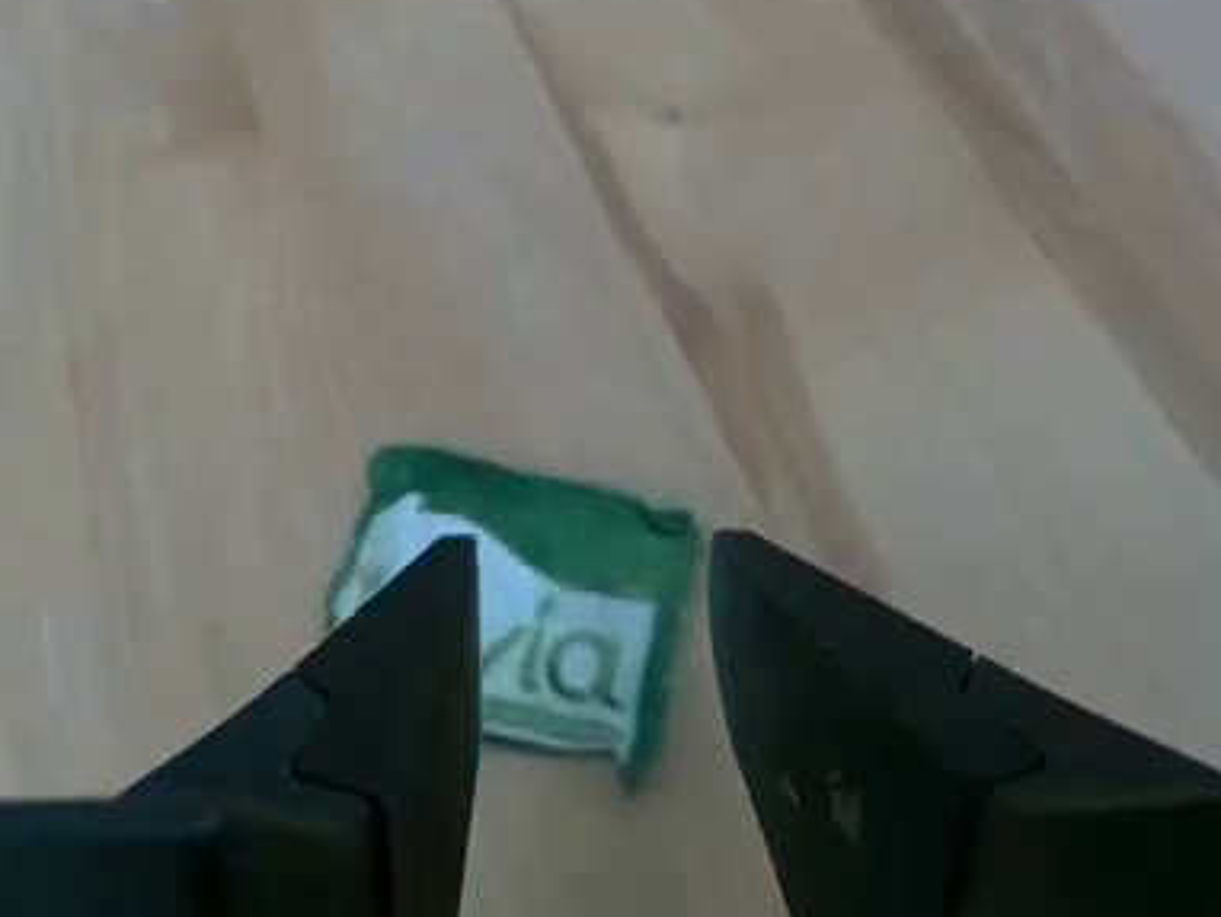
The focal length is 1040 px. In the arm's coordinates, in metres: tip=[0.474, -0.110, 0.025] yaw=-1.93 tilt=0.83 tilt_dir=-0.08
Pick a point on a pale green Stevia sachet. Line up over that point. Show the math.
Pale green Stevia sachet: pixel (586, 554)
Going straight down, the gripper lands at: (620, 605)
Offset right in the picture ≈ -0.005 m
Offset up in the picture ≈ 0.007 m
Picture right, in the arm's axes = (cos(yaw), sin(yaw)) = (cos(-1.93), sin(-1.93)) = (-0.352, -0.936)
Picture up, in the arm's axes = (-sin(yaw), cos(yaw)) = (0.936, -0.352)
Move = offset right × picture right + offset up × picture up = -0.005 × (-0.352, -0.936) + 0.007 × (0.936, -0.352) = (0.008, 0.002) m
Goal = tip + move = (0.474, -0.110) + (0.008, 0.002) = (0.482, -0.108) m
Length of the move = √(0.008² + 0.002²) = 0.008 m
Lined up before moving (within 0.02 m)? 0.008 < 0.02, so yes
